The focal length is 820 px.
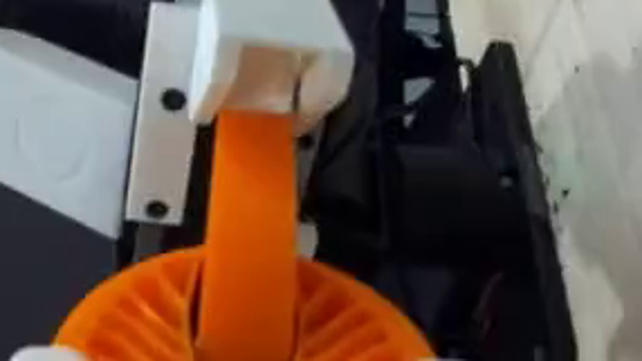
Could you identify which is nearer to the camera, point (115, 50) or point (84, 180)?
point (84, 180)

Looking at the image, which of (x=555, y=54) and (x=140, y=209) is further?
(x=555, y=54)

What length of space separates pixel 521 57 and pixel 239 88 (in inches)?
12.01

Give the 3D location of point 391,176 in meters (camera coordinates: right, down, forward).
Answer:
(0.033, -0.002, 0.407)

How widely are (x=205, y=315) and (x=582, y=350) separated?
0.251m

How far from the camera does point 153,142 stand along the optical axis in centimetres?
26.1

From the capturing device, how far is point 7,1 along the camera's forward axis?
320mm

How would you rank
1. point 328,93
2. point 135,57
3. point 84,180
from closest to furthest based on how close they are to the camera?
point 328,93
point 84,180
point 135,57

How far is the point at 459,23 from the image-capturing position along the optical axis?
577mm

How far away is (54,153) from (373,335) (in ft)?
0.565

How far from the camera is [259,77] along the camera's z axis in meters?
0.200

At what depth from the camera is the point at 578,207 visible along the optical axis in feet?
1.281

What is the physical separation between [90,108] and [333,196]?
0.136 meters

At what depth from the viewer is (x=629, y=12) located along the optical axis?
370 millimetres

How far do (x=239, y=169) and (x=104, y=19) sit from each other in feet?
0.592

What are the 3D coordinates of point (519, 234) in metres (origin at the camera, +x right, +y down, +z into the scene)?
(0.095, 0.027, 0.413)

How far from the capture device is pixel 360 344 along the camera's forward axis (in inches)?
6.50

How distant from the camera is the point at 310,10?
0.728 feet

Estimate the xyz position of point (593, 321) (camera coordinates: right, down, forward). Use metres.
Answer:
(0.115, 0.061, 0.364)

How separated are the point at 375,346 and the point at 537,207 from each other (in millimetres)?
268

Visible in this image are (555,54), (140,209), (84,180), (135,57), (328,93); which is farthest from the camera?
(555,54)

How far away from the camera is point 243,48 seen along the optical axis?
0.195 metres
